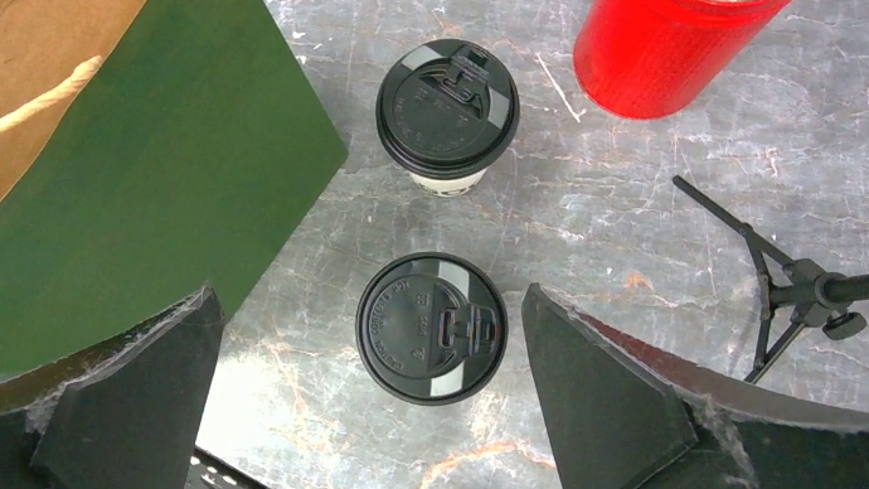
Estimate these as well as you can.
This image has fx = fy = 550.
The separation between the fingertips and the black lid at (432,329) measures 7in.
